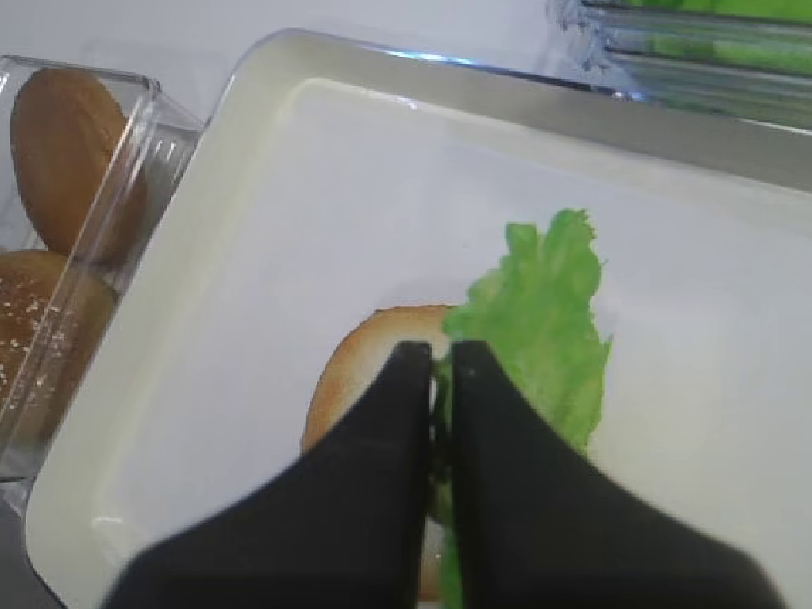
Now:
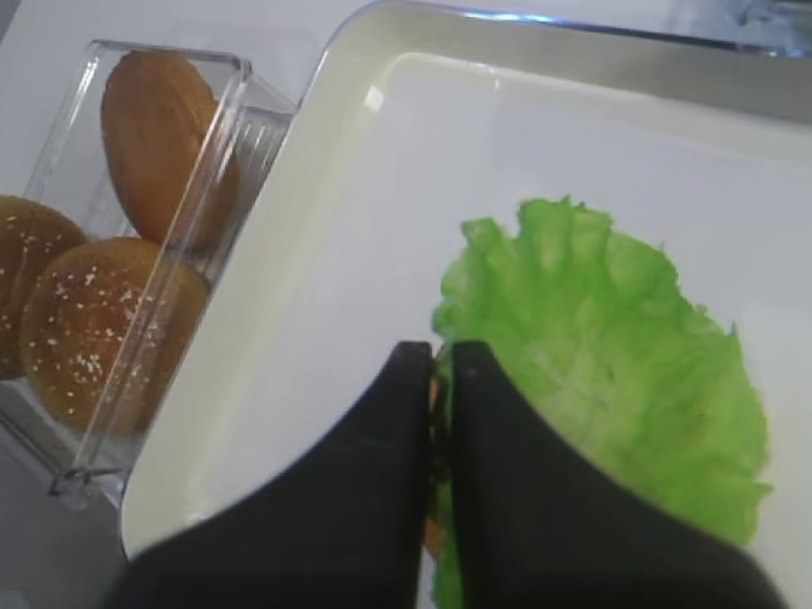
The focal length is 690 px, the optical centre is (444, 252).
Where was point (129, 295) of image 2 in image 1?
[35, 306]
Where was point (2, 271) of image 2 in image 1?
out of view
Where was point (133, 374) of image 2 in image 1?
[38, 383]
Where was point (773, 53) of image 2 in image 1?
[619, 94]
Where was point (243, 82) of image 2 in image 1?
[151, 101]
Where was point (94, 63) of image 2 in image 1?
[4, 77]
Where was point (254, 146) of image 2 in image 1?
[163, 162]
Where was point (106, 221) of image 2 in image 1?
[15, 234]
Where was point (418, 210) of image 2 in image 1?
[320, 225]
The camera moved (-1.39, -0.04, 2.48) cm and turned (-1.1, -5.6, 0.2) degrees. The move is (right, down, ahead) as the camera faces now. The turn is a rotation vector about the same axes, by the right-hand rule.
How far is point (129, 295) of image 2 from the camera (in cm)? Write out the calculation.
Match in image 1: (35, 306)
Lens distortion: small
With the camera's turn undone = (35, 306) rotated by (1.1, 5.6, -0.2) degrees = (122, 292)
Disparity in x = 122 - 129 = -7 px, too small to triangulate
Depth by eye ≈ 30.7 cm
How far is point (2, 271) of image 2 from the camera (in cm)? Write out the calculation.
Match in image 1: out of view, so can't triangulate
Depth by eye ≈ 33.1 cm
